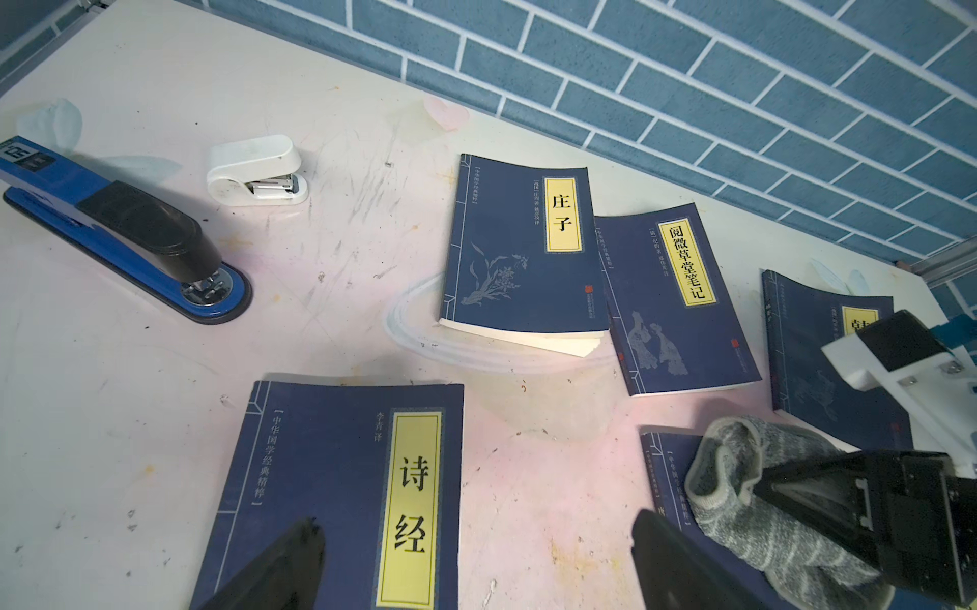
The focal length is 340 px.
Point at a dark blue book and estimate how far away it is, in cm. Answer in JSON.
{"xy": [344, 456], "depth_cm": 19.7}
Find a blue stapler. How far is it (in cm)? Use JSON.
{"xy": [130, 232], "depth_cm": 17.8}
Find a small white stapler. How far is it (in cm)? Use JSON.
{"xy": [252, 176], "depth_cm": 24.6}
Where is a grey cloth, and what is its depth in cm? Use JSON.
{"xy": [819, 577], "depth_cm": 24.0}
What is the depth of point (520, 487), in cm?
23.4
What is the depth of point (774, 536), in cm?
23.9
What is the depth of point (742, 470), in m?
0.253
